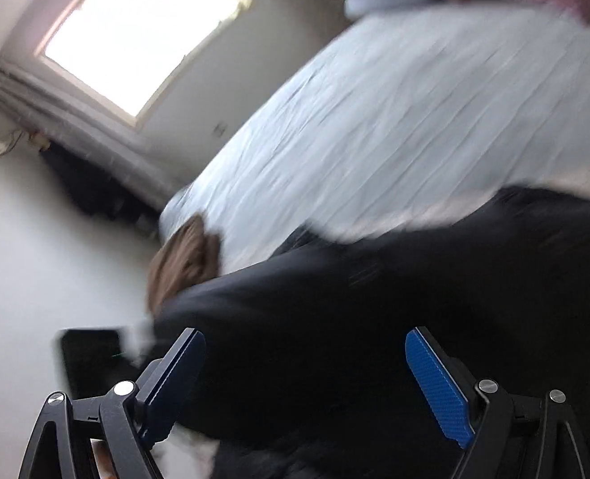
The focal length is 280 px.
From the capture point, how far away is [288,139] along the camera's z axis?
0.815m

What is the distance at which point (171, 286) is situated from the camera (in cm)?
66.4

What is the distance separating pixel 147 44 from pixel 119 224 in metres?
1.400

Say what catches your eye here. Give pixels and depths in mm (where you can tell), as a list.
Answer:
- light sheet (395, 119): 546 mm
- jacket (395, 320)
- bright window (145, 25)

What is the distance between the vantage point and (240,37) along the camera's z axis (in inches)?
65.73

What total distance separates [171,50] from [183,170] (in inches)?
39.34

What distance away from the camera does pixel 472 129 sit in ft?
1.316

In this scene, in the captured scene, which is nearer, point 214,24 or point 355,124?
point 355,124

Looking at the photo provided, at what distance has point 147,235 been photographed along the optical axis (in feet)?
6.093

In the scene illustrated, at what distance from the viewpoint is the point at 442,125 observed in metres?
0.453

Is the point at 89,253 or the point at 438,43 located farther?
the point at 89,253

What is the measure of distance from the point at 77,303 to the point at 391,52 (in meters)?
1.724

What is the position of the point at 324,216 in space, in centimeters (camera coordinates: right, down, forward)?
(5.9, -4.5, 54.4)

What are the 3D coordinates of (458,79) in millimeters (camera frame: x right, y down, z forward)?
(373, -380, 478)

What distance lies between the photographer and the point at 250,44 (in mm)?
1721

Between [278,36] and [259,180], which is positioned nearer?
[259,180]

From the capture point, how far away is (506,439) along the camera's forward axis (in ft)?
0.123

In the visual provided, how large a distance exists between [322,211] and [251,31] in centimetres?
195.9
